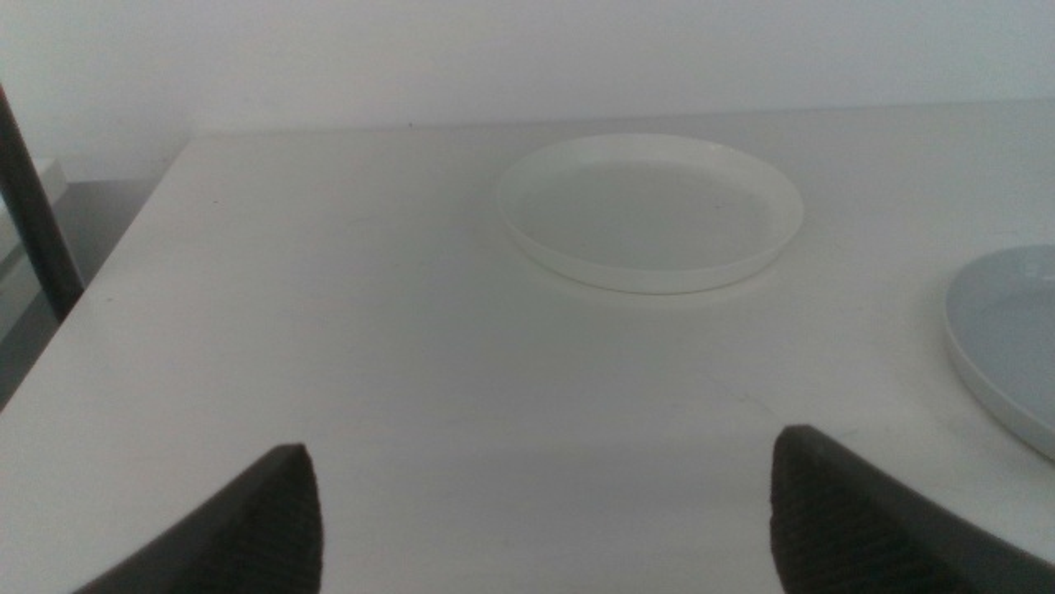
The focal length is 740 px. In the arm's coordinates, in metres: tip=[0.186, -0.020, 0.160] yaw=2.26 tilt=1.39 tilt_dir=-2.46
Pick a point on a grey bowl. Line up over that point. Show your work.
Grey bowl: at (1008, 337)
Spot straight below the gripper: below the image
Offset right in the image ≈ 0.234 m
Offset up in the image ≈ 0.209 m
Image right, in the arm's axes = (cos(yaw), sin(yaw)) = (cos(2.26), sin(2.26)) = (-0.636, 0.772)
Image up, in the arm's axes = (-sin(yaw), cos(yaw)) = (-0.772, -0.636)
Move = offset right · image right + offset up · image up = 0.234 · (-0.636, 0.772) + 0.209 · (-0.772, -0.636) = (-0.310, 0.048) m
Goal = tip + move = (0.186, -0.020) + (-0.310, 0.048) = (-0.124, 0.028) m
Distance to move = √((-0.310)² + 0.048²) = 0.314 m
Lined up before moving (within 0.02 m)? 0.314 ≥ 0.02, so no
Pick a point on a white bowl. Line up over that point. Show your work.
White bowl: at (650, 210)
Spot straight below the gripper: below the image
Offset right in the image ≈ 0.081 m
Offset up in the image ≈ 0.352 m
Image right, in the arm's axes = (cos(yaw), sin(yaw)) = (cos(2.26), sin(2.26)) = (-0.636, 0.772)
Image up, in the arm's axes = (-sin(yaw), cos(yaw)) = (-0.772, -0.636)
Move = offset right · image right + offset up · image up = 0.081 · (-0.636, 0.772) + 0.352 · (-0.772, -0.636) = (-0.323, -0.161) m
Goal = tip + move = (0.186, -0.020) + (-0.323, -0.161) = (-0.137, -0.181) m
Distance to move = √((-0.323)² + (-0.161)²) = 0.361 m
Lined up before moving (within 0.02 m)? 0.361 ≥ 0.02, so no
